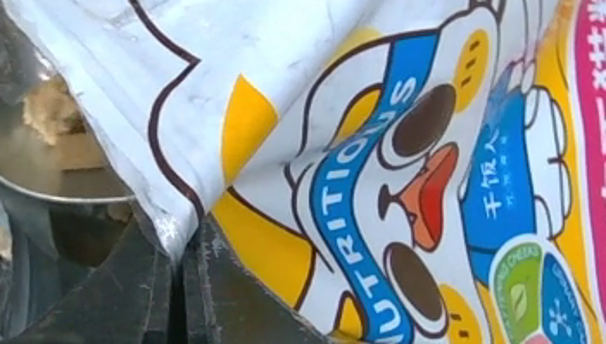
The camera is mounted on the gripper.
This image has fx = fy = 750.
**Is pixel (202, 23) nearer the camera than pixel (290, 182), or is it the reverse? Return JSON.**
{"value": "pixel (202, 23)"}

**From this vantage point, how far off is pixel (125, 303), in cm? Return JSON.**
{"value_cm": 9.1}

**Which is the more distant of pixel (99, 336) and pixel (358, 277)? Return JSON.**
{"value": "pixel (358, 277)"}

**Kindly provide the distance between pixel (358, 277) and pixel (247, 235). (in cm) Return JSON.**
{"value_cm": 3.6}

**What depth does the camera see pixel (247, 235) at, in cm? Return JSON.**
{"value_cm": 15.3}

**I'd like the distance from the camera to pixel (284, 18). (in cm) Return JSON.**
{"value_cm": 14.2}

